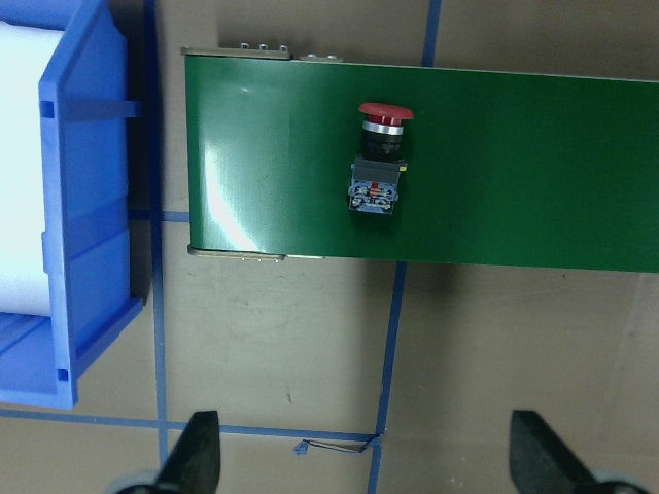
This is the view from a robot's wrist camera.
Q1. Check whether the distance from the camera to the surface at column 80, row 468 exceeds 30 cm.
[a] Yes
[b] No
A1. [a] Yes

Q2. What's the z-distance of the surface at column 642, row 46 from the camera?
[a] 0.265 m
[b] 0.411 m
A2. [b] 0.411 m

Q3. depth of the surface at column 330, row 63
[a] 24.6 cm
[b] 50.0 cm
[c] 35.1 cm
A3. [c] 35.1 cm

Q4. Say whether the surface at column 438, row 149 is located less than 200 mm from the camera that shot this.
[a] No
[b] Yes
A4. [a] No

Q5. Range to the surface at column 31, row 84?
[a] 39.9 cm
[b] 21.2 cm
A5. [a] 39.9 cm

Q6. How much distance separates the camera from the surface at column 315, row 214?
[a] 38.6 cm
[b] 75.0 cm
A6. [a] 38.6 cm

